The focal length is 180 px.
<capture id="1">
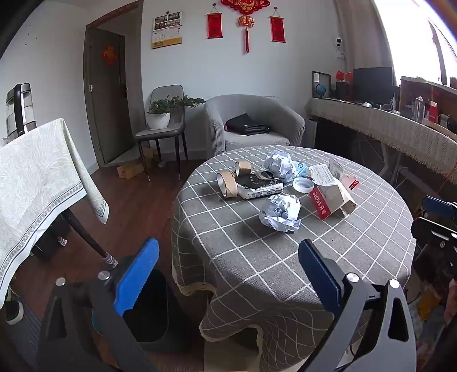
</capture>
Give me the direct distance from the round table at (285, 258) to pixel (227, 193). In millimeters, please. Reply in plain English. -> Best guess: 128 millimeters.
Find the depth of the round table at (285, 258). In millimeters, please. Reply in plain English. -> It's 176 millimeters away.
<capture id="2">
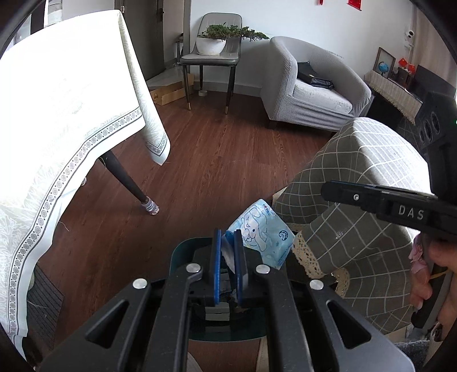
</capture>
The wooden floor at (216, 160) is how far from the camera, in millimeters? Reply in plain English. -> It's roughly 918 millimeters from the lens.
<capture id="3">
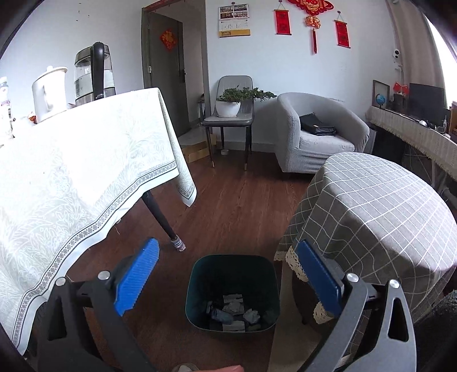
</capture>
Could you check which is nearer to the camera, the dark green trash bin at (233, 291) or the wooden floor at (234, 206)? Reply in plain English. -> Pretty sure it's the dark green trash bin.
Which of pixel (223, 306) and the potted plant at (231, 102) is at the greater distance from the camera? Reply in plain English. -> The potted plant at (231, 102) is farther.
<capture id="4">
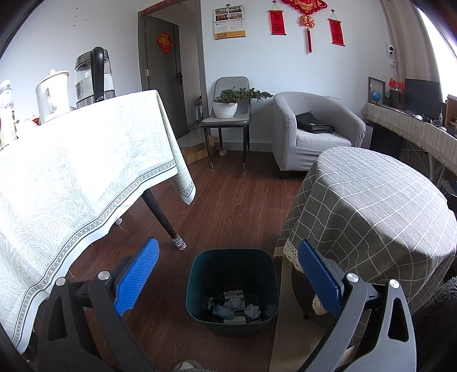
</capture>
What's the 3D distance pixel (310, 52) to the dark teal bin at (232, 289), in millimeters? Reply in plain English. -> Just about 1974 millimeters.
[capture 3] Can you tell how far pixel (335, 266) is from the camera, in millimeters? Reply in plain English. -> Approximately 73 millimeters.
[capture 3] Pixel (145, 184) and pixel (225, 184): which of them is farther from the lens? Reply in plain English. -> The more distant is pixel (225, 184).
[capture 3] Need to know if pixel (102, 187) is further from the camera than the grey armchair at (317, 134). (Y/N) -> N
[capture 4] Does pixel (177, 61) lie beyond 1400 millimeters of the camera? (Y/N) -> Y
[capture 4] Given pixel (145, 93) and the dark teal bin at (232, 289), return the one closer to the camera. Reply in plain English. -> The closer one is pixel (145, 93).
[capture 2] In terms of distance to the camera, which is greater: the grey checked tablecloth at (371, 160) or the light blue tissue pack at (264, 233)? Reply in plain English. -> the grey checked tablecloth
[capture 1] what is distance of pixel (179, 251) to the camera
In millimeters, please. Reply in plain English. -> Estimated at 253 millimeters.
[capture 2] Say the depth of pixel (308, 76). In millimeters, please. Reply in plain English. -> It's about 935 millimeters away.
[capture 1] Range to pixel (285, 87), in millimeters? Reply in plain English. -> That's 1473 millimeters.
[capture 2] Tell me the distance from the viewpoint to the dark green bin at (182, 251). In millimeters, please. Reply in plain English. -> It's roughly 368 millimeters from the lens.
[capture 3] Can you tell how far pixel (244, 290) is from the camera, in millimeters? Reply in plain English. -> I'd estimate 580 millimeters.
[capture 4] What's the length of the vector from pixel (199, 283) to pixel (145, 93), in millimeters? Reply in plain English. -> Close to 580 millimeters.
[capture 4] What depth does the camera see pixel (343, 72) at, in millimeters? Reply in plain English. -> Pixel (343, 72) sits about 1167 millimeters away.
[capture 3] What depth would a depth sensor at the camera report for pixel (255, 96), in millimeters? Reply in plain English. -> Somewhere near 1373 millimeters.
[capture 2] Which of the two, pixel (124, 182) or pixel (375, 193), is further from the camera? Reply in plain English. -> My answer is pixel (124, 182).
